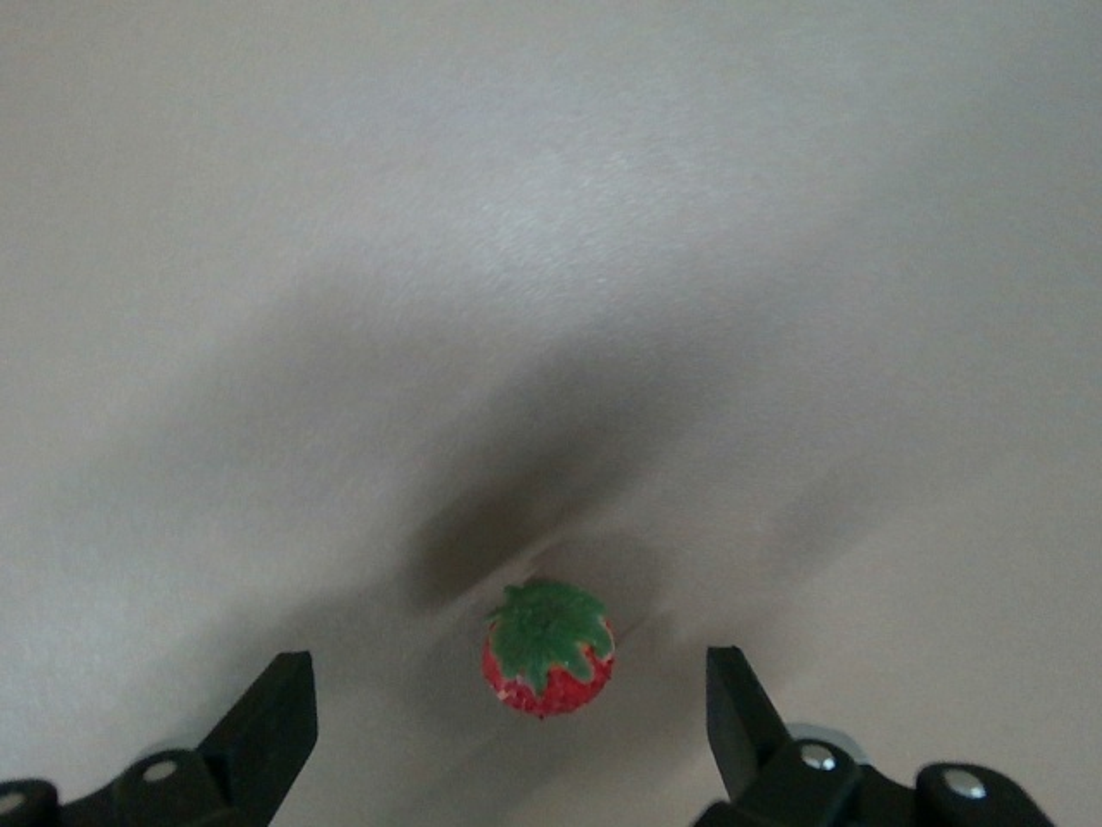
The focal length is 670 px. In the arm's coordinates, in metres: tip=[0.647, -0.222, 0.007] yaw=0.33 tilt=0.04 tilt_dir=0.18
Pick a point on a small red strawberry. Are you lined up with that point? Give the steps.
Small red strawberry: at (548, 659)
Where the gripper would land: (511, 658)
Error right in the image ~ 0.009 m
Error up in the image ~ 0.002 m
Image right, in the arm's axes = (cos(yaw), sin(yaw)) = (cos(0.33), sin(0.33)) = (0.946, 0.324)
Image up, in the arm's axes = (-sin(yaw), cos(yaw)) = (-0.324, 0.946)
Move = error right * image right + error up * image up = 0.009 * (0.946, 0.324) + 0.002 * (-0.324, 0.946) = (0.008, 0.005) m
Target = tip + move = (0.647, -0.222) + (0.008, 0.005) = (0.655, -0.217) m
Length of the move = sqrt(0.008**2 + 0.005**2) = 0.009 m
Lined up (within 0.02 m)? 0.009 < 0.02, so yes
